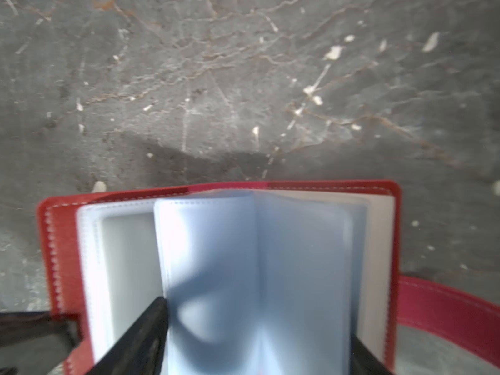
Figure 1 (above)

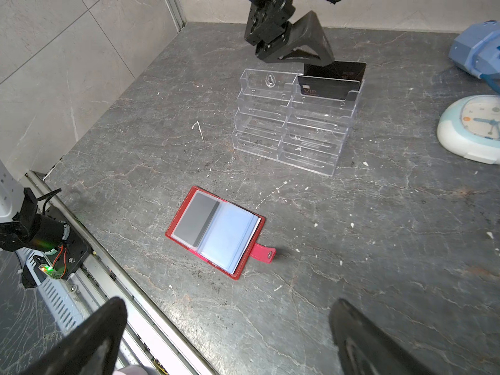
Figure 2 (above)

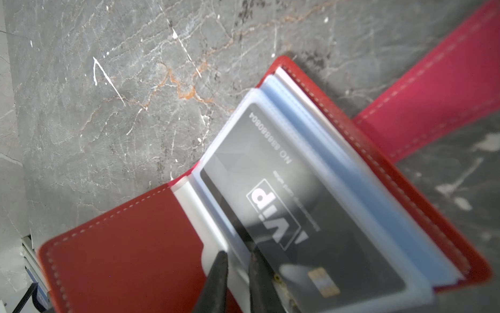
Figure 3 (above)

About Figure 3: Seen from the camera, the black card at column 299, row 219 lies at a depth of 0.078 metres.
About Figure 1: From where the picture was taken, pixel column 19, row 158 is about 0.150 metres away.
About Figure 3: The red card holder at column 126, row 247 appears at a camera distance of 0.080 metres.
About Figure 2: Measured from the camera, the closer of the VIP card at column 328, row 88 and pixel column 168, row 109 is the VIP card at column 328, row 88.
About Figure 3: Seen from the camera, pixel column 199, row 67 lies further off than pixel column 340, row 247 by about 0.040 metres.
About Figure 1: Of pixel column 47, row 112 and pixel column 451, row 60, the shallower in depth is pixel column 451, row 60.
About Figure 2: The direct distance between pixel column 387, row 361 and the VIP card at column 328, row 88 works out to 0.348 metres.
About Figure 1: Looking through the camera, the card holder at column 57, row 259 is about 0.080 metres away.
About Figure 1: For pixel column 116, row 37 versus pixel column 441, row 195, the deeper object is pixel column 116, row 37.
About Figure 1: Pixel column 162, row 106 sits 0.120 metres from the camera.
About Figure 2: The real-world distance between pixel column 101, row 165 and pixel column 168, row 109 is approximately 0.224 metres.
